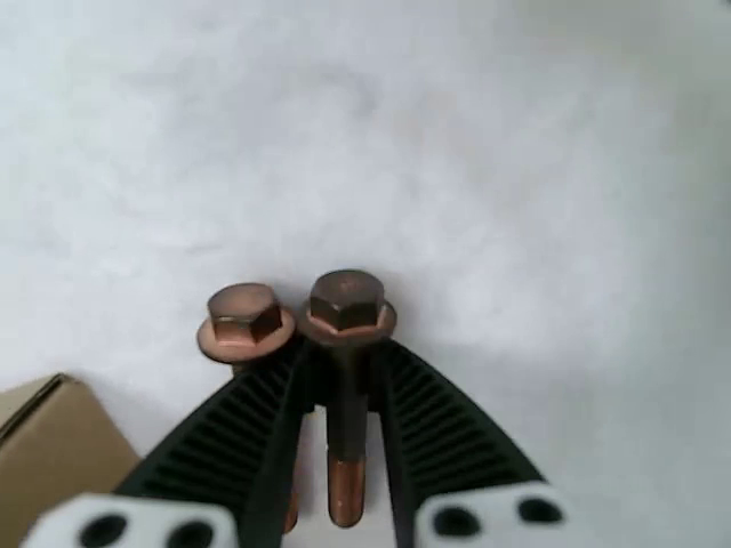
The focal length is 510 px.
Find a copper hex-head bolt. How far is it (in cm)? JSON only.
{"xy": [247, 324], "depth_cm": 10.7}
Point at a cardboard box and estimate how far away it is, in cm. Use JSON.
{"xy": [64, 450], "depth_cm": 12.1}
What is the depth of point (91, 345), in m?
0.134
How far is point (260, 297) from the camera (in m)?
0.112
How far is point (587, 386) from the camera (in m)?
0.131
